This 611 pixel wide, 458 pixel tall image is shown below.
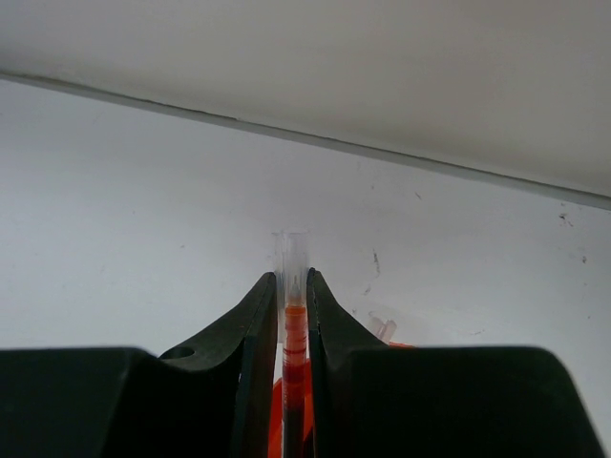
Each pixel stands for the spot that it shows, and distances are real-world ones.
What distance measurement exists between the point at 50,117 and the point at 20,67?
16.6 centimetres

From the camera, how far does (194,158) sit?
0.43 meters

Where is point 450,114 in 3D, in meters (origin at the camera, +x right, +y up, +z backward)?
(0.137, 0.113, -0.359)

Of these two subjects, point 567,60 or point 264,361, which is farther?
point 567,60

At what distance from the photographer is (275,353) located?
12.4 cm

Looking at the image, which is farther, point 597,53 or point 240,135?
point 240,135

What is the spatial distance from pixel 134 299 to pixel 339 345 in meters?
0.31

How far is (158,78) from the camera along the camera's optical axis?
1.558 ft

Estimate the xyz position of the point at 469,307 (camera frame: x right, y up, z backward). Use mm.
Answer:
(132, -62, -307)

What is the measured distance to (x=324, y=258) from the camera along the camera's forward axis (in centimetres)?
34.4

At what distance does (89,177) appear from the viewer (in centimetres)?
42.5

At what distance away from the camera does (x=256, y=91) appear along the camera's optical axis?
0.43 meters

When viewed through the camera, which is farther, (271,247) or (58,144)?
(58,144)

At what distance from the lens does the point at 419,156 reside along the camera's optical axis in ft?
1.36

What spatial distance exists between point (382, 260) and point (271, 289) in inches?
9.09

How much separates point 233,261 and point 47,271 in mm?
183

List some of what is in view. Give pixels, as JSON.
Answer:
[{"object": "thin red pen", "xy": [293, 333]}]

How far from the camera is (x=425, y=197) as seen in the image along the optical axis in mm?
372
